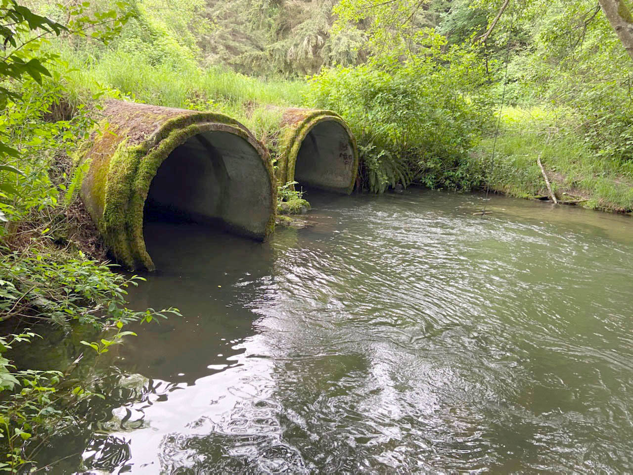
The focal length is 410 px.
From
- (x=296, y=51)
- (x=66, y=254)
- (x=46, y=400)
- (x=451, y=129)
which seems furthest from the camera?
(x=296, y=51)

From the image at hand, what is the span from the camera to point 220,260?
5.14 meters

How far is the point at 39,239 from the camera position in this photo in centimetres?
362

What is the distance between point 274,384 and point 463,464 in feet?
4.19

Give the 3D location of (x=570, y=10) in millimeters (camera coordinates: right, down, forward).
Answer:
(5693, -5083, 9125)

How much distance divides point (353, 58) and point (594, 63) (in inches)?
462

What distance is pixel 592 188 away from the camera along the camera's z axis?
10047mm

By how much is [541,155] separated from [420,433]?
11.1 metres

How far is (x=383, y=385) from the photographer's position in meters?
2.88

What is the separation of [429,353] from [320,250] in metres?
2.73

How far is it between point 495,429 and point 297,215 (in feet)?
18.3

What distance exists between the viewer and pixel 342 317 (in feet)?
12.6

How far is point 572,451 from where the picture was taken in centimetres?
236

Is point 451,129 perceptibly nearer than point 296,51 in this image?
Yes

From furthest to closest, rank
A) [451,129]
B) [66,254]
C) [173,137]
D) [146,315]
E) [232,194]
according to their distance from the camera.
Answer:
[451,129] → [232,194] → [173,137] → [66,254] → [146,315]

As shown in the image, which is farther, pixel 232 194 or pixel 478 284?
pixel 232 194

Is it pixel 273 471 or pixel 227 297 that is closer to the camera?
pixel 273 471

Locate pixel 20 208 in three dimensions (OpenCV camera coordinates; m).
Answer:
(-2.13, -0.21, 2.93)

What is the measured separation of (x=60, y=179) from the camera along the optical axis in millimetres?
4539

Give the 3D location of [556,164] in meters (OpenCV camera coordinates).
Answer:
(6.60, -2.02, 11.19)

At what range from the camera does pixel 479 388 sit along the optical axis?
2891 mm

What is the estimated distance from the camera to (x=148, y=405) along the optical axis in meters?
2.52

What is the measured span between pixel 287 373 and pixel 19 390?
5.53ft
